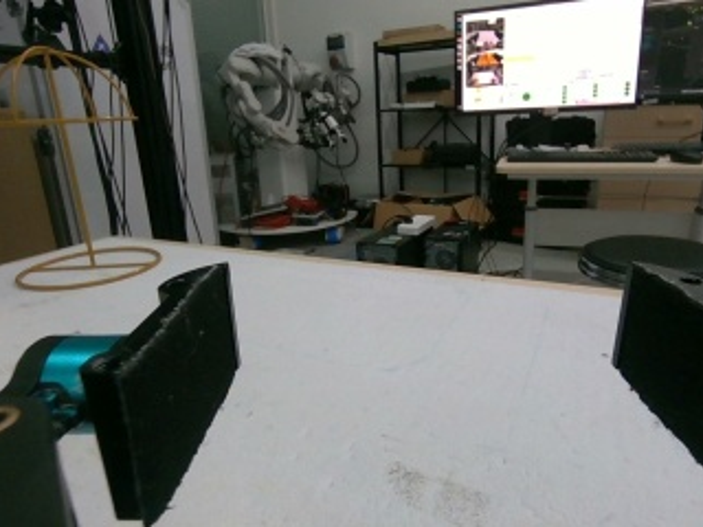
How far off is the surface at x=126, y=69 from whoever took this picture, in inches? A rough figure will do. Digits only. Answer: 55
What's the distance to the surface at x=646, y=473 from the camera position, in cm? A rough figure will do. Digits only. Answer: 23
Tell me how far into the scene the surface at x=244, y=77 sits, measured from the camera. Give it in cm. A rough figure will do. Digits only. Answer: 293
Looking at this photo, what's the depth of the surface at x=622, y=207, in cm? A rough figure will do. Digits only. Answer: 228
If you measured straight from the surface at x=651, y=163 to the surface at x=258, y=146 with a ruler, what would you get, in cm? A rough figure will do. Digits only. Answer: 235
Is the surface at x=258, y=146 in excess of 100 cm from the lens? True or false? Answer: True.
